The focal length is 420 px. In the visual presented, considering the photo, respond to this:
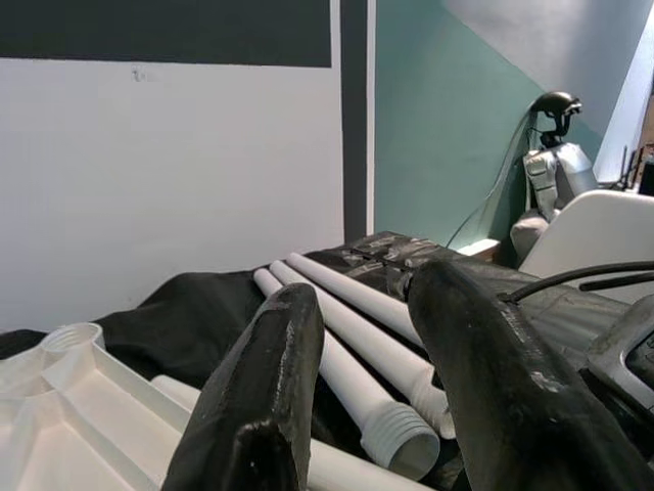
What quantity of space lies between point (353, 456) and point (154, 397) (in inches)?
6.53

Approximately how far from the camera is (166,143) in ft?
1.75

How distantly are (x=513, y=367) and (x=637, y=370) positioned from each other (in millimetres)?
169

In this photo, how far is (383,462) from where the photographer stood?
0.28 m

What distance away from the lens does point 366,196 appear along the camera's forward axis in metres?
0.81

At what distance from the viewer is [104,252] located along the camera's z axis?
500mm

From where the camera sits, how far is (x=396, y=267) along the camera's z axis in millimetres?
629

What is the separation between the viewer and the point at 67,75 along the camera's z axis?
452 mm

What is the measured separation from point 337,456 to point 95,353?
24.2 cm

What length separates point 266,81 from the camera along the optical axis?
0.62 m

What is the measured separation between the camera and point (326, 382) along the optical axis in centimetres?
36.8

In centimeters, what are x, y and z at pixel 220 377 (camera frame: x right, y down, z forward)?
(-1.8, 2.1, 6.6)

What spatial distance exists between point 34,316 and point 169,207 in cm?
19.5

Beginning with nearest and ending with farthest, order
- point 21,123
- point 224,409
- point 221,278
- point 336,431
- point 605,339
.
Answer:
point 224,409
point 605,339
point 336,431
point 21,123
point 221,278

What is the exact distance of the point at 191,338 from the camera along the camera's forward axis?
44.5cm

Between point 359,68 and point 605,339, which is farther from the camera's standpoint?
point 359,68

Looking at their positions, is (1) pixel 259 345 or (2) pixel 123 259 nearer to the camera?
(1) pixel 259 345

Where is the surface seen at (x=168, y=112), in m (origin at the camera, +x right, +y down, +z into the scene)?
(-0.210, -0.169, 0.530)

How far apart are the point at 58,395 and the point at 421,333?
1.152 ft

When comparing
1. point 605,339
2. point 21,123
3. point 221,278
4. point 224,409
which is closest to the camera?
point 224,409

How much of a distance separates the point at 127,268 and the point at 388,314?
330 mm

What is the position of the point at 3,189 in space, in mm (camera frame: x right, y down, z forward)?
(-340, -56, 427)

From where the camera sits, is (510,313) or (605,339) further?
(605,339)
